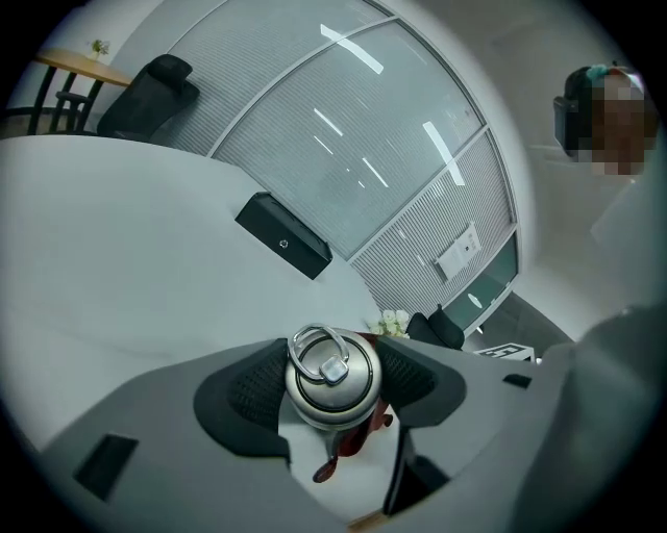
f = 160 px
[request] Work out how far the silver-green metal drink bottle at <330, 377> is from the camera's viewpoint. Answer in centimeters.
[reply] Its depth is about 6.6cm.
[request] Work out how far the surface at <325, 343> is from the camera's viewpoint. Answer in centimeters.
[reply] Its depth is about 8.0cm.
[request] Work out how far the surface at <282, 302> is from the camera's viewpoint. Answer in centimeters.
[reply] Its depth is about 26.1cm.
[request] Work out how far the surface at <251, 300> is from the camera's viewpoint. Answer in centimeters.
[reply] Its depth is about 20.9cm.
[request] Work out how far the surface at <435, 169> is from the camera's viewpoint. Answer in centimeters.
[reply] Its depth is about 85.6cm.
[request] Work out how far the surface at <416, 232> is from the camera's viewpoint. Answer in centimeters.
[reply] Its depth is about 103.2cm.
